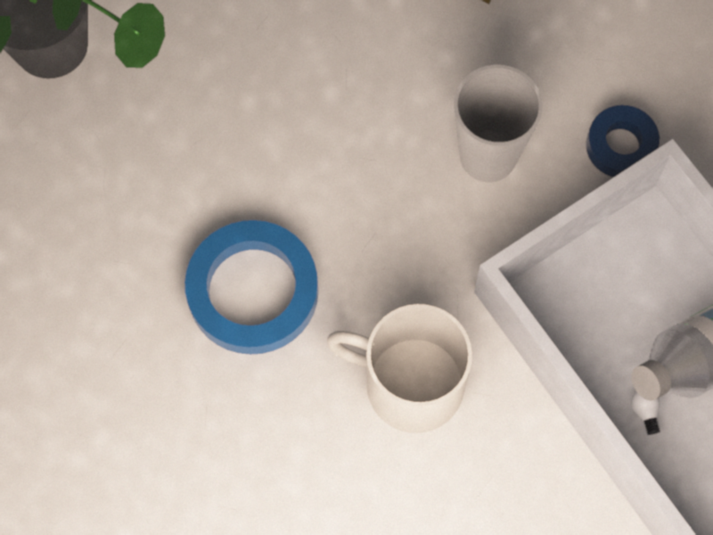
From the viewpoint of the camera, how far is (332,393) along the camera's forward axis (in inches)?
52.78

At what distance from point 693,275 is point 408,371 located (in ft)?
0.864

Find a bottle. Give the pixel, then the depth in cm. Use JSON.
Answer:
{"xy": [679, 360], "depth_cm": 125.1}

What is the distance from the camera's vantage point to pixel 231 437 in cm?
132.9

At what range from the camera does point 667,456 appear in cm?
131.9

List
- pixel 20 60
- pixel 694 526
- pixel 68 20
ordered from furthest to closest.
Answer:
1. pixel 20 60
2. pixel 694 526
3. pixel 68 20

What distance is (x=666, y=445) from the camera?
1.322 m

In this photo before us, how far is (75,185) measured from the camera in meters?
1.402

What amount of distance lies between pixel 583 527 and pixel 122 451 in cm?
39.0

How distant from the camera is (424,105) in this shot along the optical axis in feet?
4.672

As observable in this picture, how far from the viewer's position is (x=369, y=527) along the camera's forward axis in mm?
1305

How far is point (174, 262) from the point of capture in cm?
137.8

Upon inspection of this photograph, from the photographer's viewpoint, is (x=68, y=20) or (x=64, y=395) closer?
(x=68, y=20)

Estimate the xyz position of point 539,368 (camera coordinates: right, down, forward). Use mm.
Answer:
(153, 85, 1317)

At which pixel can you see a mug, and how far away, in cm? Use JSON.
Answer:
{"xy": [412, 366], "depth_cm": 134.4}

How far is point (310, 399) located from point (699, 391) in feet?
1.060

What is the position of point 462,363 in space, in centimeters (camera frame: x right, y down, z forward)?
(8.8, 8.0, 130.9)

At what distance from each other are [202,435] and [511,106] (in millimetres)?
387

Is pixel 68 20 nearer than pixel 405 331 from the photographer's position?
Yes
